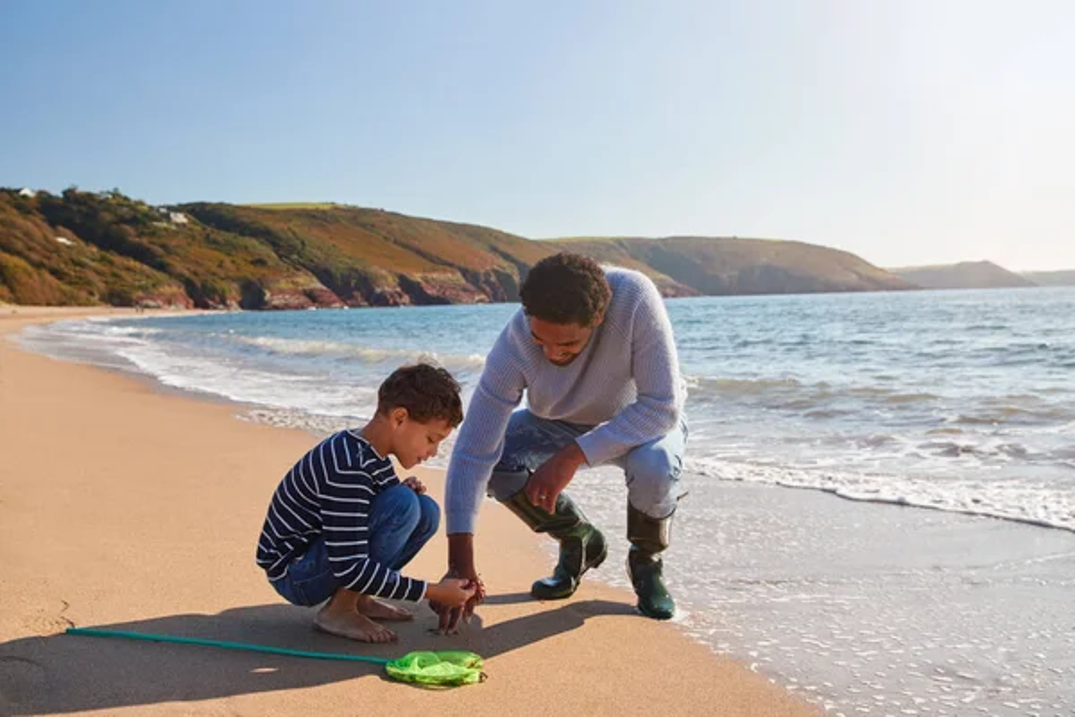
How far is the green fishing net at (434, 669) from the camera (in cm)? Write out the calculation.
Edge pixels: (383, 669), (483, 669)
Real span ≈ 27.2 cm
Apparent span = 483 - 383 = 100 px
Focal length ≈ 890 px
Distance from the camera = focal length × real span / apparent span = 890 × 27.2 / 100 = 242.1 cm
